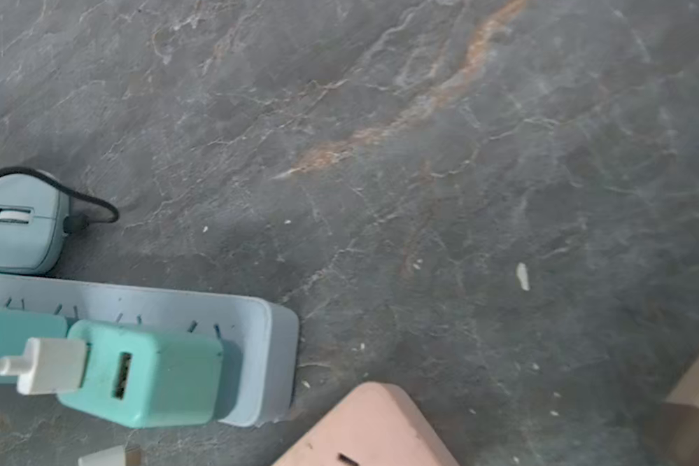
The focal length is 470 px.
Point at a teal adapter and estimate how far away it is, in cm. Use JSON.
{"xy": [153, 373], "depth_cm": 13.5}
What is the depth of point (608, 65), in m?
0.16
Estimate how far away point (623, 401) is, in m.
0.14
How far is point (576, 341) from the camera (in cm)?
15.1
